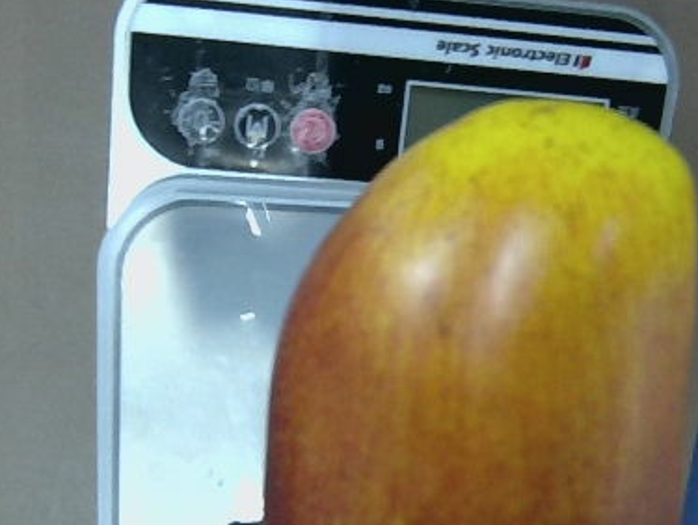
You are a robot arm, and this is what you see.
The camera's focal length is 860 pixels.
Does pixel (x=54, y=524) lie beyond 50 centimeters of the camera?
No
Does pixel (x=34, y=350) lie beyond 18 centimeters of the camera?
Yes
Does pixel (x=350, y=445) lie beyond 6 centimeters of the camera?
Yes
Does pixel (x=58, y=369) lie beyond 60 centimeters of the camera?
No
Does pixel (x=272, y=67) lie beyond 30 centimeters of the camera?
No
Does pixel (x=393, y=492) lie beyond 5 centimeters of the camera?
Yes
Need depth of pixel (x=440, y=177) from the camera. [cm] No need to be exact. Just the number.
13
